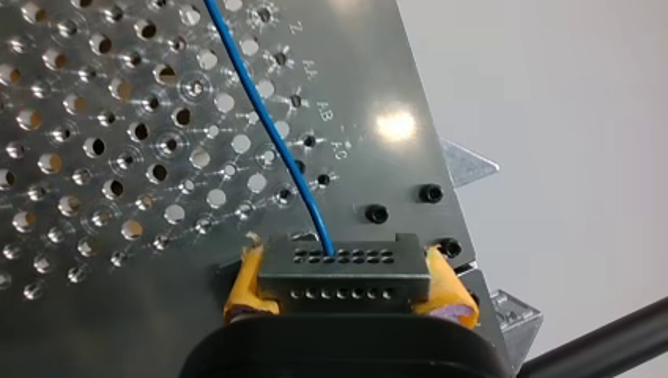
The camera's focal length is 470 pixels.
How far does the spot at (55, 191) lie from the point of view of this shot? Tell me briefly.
The spot at (55, 191) has a depth from the camera of 8.2 in.
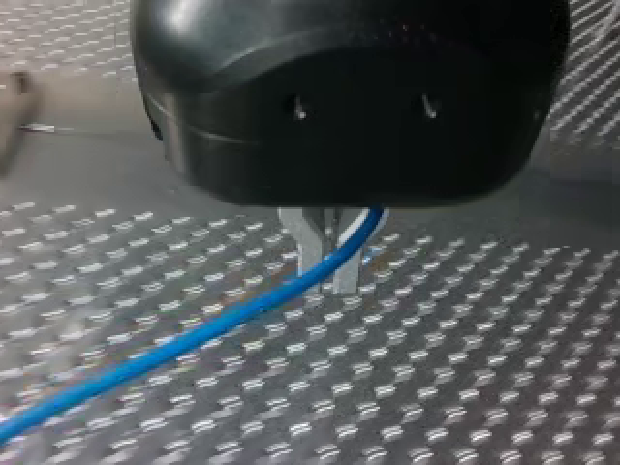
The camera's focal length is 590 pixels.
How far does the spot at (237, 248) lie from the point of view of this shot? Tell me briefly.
The spot at (237, 248) has a depth from the camera of 12.1 in.
